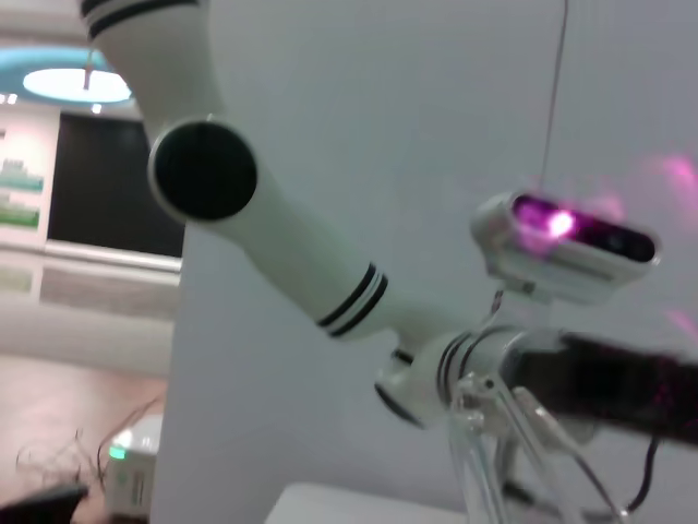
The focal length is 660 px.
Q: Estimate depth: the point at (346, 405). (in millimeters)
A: 730 mm.
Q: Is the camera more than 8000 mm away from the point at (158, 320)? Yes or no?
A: No.
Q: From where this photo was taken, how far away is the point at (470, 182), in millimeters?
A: 699 mm.
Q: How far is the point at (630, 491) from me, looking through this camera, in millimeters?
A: 706 mm.
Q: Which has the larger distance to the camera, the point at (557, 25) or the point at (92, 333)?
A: The point at (92, 333).
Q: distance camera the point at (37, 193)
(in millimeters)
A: 4179 mm.
